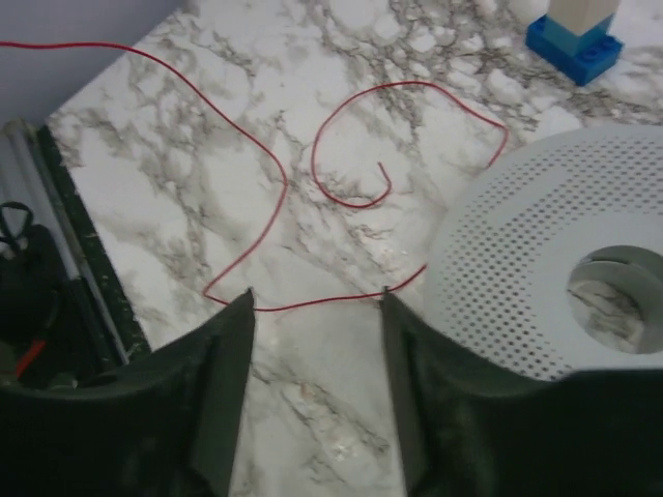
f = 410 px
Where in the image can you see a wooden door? I can't see the wooden door here.
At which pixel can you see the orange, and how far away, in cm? I don't see the orange anywhere in the frame.
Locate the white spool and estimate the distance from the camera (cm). [518, 249], 22.1 centimetres
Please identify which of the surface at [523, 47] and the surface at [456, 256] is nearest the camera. The surface at [456, 256]
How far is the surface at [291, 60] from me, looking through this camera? Around 41.3 centimetres
